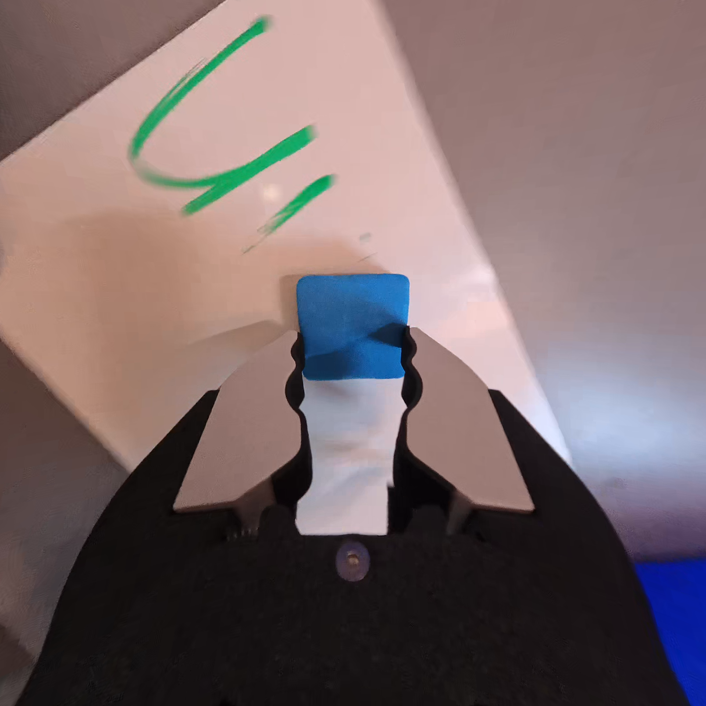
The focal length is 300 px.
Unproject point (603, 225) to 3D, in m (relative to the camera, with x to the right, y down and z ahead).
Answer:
(0.125, -0.064, 0.148)

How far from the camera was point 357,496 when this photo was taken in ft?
0.610

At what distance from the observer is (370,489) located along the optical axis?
7.29 inches

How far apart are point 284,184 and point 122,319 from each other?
0.349 ft

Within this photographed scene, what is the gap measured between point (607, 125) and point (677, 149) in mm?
37

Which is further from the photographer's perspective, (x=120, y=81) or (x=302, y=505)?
(x=302, y=505)

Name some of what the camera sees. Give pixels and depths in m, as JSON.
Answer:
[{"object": "blue eraser", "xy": [351, 324], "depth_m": 0.134}, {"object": "whiteboard", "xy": [95, 286], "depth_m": 0.147}, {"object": "grey table", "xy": [573, 153], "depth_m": 0.139}]

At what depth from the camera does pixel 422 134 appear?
0.441ft

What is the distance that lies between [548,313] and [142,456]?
243 mm

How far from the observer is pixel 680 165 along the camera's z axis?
14.2 cm

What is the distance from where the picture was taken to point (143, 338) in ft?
0.507

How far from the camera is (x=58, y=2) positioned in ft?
0.386

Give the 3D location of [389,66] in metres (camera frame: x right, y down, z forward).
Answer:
(0.016, -0.123, 0.127)

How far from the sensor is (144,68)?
0.124 metres

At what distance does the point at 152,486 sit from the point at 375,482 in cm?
14.2

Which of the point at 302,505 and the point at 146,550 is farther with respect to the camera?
the point at 302,505

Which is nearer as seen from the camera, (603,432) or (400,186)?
(400,186)

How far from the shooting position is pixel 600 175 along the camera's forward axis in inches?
5.59
